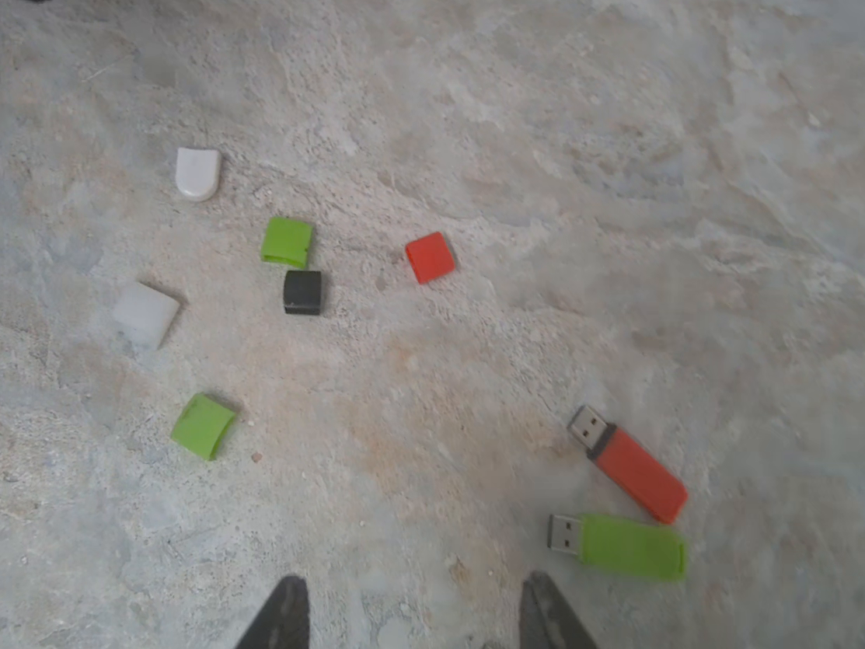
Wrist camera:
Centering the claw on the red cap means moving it 5 mm to the right and 1 mm up.
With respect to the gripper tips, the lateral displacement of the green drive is 80 mm to the right.
